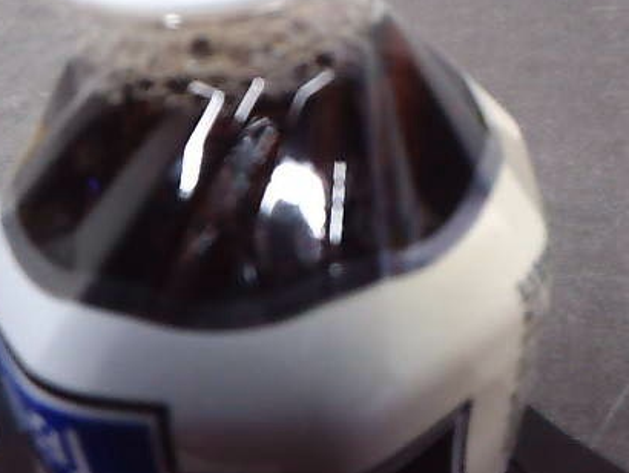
Query: Could you estimate how far pixel column 439, row 257 is from the camera?
Result: Its depth is about 3.2 in.
Query: pixel column 365, row 183 further from lens than pixel column 352, row 62
Result: Nope.
Query: How far away from the viewer does pixel column 474, row 157 sit?
Result: 6.3 in or so.
Query: Find the distance between pixel column 531, row 287 and pixel column 611, row 244.
Result: About 7.7 in.
Query: Camera distance of pixel column 531, row 287?
Result: 4.6 in or so.
Query: From this vantage point, how far off is pixel column 611, row 244?
Result: Somewhere near 11.5 in.
Query: What is the distance between the camera and pixel column 356, row 155?
Result: Close to 4.1 in.
